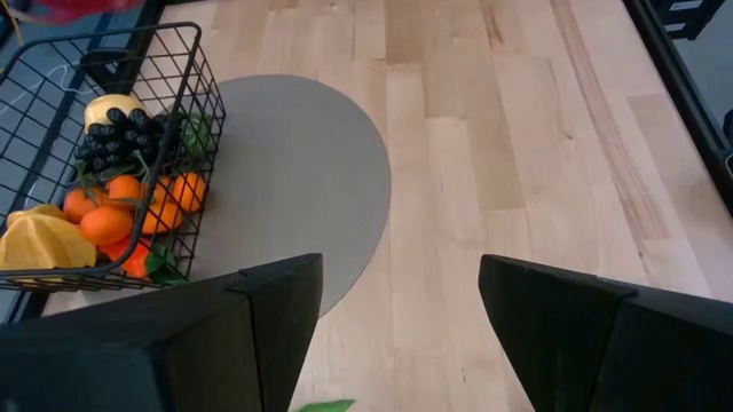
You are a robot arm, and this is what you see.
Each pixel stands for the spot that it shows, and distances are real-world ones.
- Straight-line distance, pixel (x=688, y=211) to pixel (x=135, y=33)? No need to be exact.
- About 85 centimetres apart.
- Which is closer to the camera if you compare pixel (x=135, y=33) and pixel (x=401, y=208)?
- Pixel (x=401, y=208), I think.
- Compared with pixel (x=243, y=221), is pixel (x=452, y=306) farther from the camera? (Y/N)
- N
- Which is closer to where the photo was taken from, pixel (x=708, y=74) or pixel (x=688, y=211)?
- It looks like pixel (x=688, y=211) is nearer.
- What's the depth of pixel (x=315, y=342) in this frame? No need to be exact.
- I'd say 37 centimetres.
- I need the actual distance from pixel (x=452, y=306) to pixel (x=401, y=208), not the on-screen one. No need to be exact.
- Best guess: 12 centimetres.
